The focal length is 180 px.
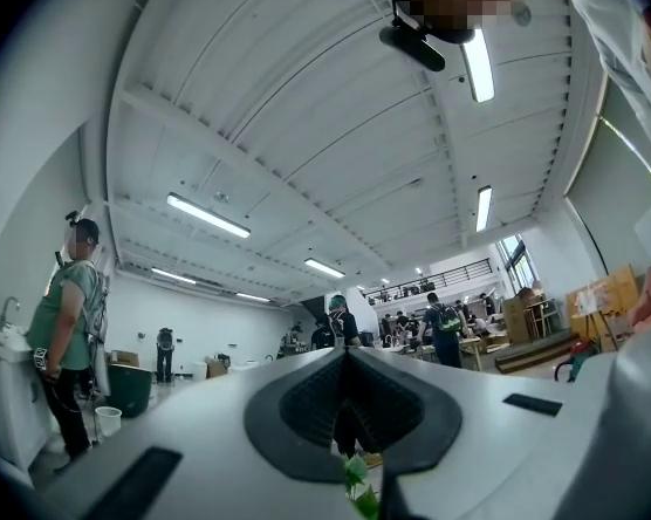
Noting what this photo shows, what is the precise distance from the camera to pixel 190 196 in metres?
2.121

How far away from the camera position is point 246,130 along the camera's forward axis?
1.470 metres

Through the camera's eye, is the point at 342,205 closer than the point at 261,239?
Yes

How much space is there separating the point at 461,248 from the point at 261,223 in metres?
4.281

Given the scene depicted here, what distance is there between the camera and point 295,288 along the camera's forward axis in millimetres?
5576

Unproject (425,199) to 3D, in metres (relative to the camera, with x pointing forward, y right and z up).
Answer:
(2.378, 1.510, 0.934)

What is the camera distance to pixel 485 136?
4.354 ft

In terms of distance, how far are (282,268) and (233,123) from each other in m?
3.262

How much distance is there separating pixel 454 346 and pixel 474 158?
289.2 centimetres

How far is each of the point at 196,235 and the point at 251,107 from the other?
2.392m

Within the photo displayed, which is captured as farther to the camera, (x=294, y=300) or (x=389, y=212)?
(x=294, y=300)

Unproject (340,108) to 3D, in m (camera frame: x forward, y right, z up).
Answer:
(1.318, 0.102, 1.375)

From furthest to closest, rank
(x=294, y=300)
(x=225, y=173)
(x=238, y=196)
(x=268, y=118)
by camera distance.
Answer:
1. (x=294, y=300)
2. (x=238, y=196)
3. (x=225, y=173)
4. (x=268, y=118)

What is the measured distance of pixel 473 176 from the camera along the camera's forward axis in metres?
1.882

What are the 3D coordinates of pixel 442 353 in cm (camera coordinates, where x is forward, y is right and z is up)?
(244.8, 196.3, -161.2)

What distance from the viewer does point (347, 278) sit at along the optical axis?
16.378ft

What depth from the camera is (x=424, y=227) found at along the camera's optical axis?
10.023 ft

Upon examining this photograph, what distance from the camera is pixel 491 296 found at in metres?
4.244

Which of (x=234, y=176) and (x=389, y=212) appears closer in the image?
(x=234, y=176)

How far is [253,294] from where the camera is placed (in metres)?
5.056

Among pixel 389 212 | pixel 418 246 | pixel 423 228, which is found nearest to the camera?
pixel 389 212

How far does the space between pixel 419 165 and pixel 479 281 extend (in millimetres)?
4827

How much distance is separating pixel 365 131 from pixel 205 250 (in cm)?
359.5
